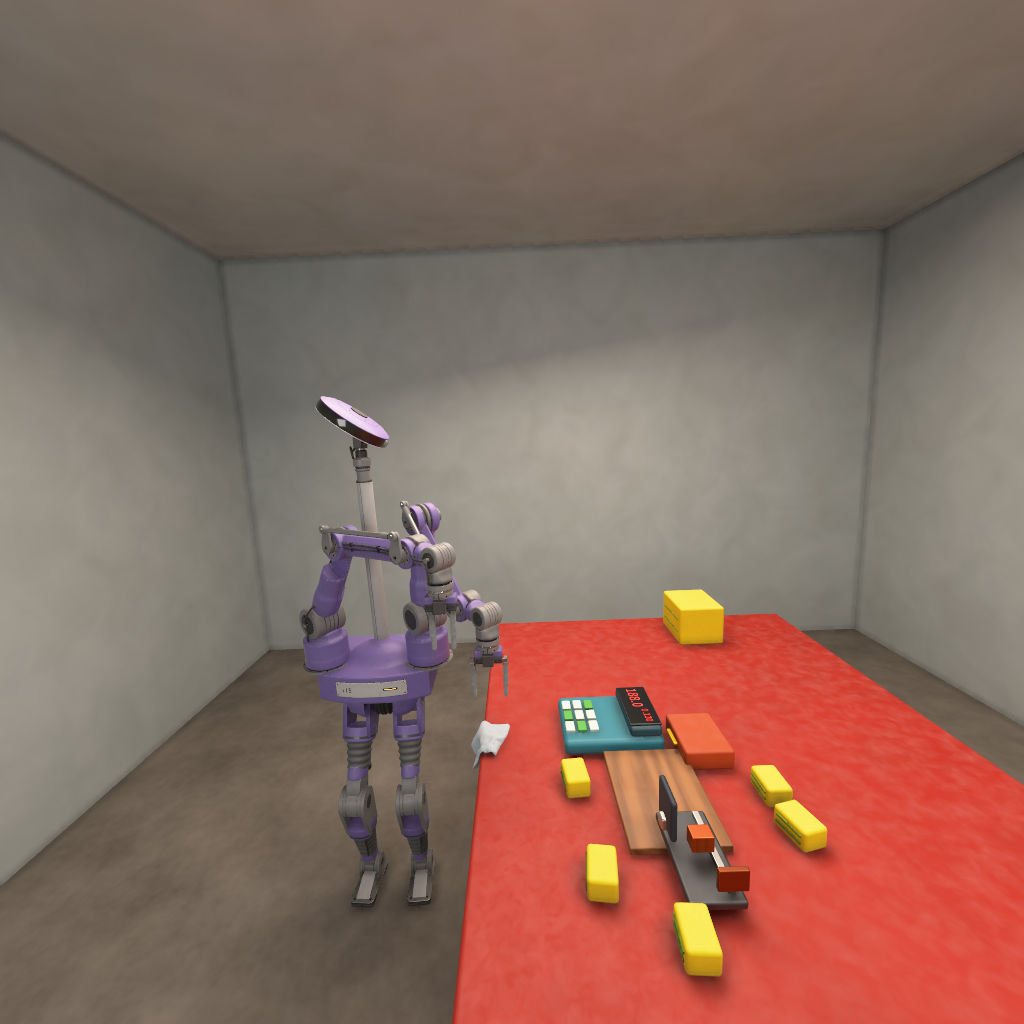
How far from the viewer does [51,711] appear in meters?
2.091

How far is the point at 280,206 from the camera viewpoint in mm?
2684

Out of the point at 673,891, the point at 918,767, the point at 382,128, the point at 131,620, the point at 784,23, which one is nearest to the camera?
the point at 673,891

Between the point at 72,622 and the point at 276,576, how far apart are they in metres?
1.600

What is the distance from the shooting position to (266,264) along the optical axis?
3.426 metres

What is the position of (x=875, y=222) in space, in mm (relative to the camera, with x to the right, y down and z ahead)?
(2451, -1952, 3244)

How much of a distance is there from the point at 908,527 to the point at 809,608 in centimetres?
92.1

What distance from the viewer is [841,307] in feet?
11.314

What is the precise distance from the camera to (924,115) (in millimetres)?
2113

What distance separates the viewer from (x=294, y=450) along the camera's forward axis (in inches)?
143.21

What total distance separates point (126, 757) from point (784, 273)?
4993mm

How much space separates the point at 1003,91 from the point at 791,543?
2.642 metres

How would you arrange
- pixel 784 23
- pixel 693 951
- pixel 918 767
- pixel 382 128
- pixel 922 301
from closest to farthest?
pixel 693 951, pixel 918 767, pixel 784 23, pixel 382 128, pixel 922 301

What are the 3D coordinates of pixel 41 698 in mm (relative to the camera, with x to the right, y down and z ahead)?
(-2005, 795, 2050)

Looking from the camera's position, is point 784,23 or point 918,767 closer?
point 918,767

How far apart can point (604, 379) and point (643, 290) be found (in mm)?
669

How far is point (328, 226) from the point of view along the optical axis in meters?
2.960

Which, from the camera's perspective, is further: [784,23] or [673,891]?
[784,23]

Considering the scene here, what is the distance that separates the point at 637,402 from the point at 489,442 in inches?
44.78

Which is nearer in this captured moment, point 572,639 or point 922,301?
point 572,639

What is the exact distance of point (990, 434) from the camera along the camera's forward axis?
2.674m

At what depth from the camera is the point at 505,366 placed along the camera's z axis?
352.9 centimetres

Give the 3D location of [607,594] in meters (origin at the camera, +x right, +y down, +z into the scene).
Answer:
(0.755, 0.652, 3.804)
